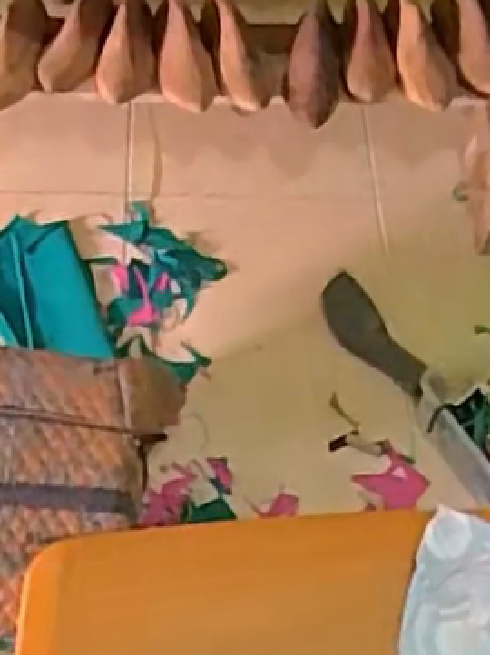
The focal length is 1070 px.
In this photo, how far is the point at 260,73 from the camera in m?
1.50

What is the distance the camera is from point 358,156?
176.3cm

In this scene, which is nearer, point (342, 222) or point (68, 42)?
point (68, 42)

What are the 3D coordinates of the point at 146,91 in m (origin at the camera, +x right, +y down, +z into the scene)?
(-0.140, -0.334, 1.493)

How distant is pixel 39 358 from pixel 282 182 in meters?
0.64

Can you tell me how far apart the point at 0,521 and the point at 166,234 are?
678 millimetres

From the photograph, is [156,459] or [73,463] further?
[156,459]

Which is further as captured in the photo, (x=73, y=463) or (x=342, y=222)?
(x=342, y=222)

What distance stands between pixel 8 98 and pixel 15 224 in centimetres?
22.1

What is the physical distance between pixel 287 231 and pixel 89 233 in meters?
0.31

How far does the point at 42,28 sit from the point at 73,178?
0.25m

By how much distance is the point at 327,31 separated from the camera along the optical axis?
1643 millimetres

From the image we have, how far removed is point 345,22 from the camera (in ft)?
5.41

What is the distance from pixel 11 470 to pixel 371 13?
35.08 inches

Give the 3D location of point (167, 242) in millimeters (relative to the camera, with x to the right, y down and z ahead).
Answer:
(-120, -133, 1654)

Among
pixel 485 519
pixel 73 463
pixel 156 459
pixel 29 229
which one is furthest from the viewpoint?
pixel 29 229

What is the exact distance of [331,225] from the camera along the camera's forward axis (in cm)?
171.5

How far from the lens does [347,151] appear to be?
1767 millimetres

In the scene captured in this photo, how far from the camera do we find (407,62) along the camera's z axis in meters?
1.55

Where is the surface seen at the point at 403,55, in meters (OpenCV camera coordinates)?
(0.234, -0.401, 1.553)

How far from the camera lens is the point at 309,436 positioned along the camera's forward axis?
1477 millimetres

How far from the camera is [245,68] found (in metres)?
1.48

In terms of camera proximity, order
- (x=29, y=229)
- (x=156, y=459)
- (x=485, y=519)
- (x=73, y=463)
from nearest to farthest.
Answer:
(x=485, y=519), (x=73, y=463), (x=156, y=459), (x=29, y=229)
